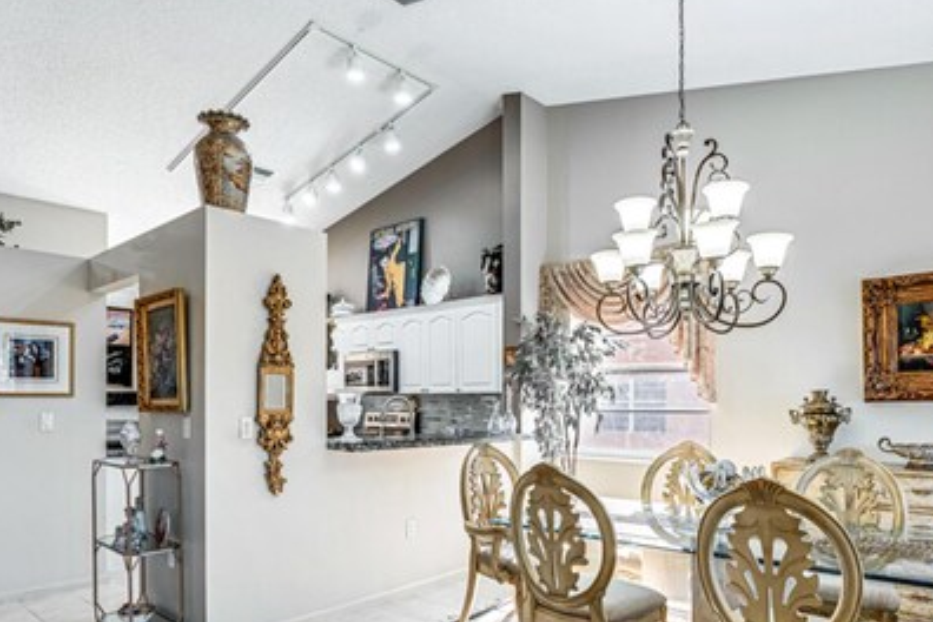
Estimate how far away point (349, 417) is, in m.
4.160
